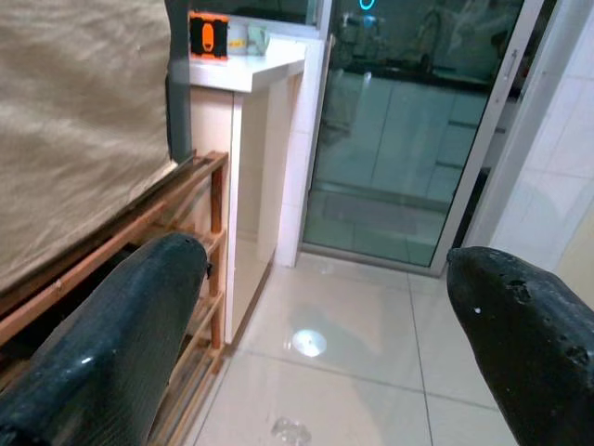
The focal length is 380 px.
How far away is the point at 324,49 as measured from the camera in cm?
110.7

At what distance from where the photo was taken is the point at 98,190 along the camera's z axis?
40.3 centimetres

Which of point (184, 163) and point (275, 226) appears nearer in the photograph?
point (184, 163)

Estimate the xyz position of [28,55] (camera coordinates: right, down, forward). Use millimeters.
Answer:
(-214, -131, 298)

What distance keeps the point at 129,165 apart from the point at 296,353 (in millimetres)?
770

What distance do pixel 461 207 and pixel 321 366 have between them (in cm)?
71.7

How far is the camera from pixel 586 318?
64 millimetres

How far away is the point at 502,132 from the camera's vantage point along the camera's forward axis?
3.851 ft

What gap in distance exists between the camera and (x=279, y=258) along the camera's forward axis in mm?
1370

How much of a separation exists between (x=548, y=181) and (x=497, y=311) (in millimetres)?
1210

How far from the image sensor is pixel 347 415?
3.005 ft

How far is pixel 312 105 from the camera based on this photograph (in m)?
1.144

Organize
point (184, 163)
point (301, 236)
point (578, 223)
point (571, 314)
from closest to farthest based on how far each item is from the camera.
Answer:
1. point (571, 314)
2. point (184, 163)
3. point (578, 223)
4. point (301, 236)

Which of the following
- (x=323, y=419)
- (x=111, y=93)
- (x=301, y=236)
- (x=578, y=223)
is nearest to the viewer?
(x=111, y=93)

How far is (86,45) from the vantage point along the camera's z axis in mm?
351

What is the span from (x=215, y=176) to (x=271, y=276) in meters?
0.643

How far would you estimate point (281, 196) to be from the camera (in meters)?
1.238

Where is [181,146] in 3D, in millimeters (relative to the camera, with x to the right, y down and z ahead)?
(-180, -115, 586)

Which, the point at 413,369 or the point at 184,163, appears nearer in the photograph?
the point at 184,163

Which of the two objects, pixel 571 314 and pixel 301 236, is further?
pixel 301 236

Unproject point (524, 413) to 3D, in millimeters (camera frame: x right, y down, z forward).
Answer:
(43, 37, 71)

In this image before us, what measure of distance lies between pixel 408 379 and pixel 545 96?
0.860 meters

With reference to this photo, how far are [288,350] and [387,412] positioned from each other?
29.9 centimetres
